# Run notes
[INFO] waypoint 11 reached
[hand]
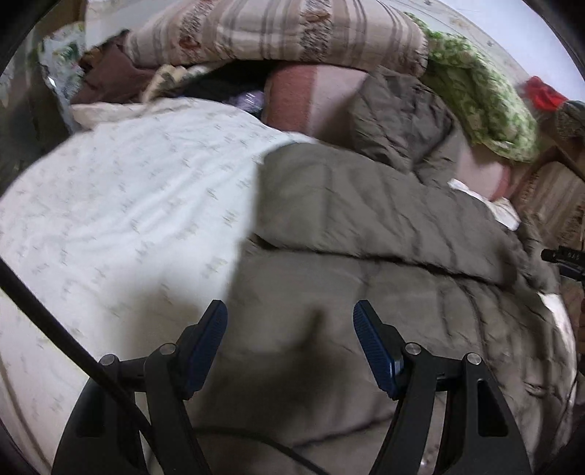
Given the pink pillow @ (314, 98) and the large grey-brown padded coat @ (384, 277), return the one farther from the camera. the pink pillow
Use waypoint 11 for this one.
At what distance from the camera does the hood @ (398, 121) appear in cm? The depth is 31.6 cm.
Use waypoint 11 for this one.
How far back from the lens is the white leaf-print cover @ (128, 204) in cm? That's 22.9 cm.
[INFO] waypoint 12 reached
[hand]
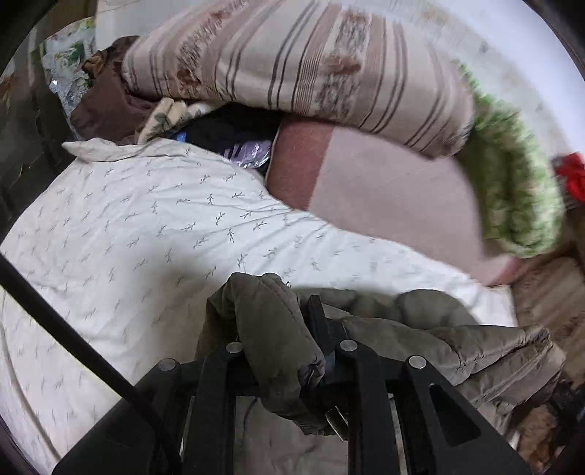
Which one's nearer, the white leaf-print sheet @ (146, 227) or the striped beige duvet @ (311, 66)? The striped beige duvet, by the look of it.
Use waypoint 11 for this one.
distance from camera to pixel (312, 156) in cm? Somewhere near 24.7 cm.
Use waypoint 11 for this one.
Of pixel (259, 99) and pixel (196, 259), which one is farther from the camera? Probably pixel (259, 99).
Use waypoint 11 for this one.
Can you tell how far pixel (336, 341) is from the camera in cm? Somewhere near 14.4 cm.
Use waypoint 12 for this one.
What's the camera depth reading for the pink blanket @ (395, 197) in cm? 39.5 cm from the camera.
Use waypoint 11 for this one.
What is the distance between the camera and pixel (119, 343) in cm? Maybe 12.9 cm.
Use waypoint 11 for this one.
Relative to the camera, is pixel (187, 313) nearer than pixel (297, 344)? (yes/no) No
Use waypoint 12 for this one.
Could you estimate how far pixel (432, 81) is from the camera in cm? Approximately 24.2 cm.
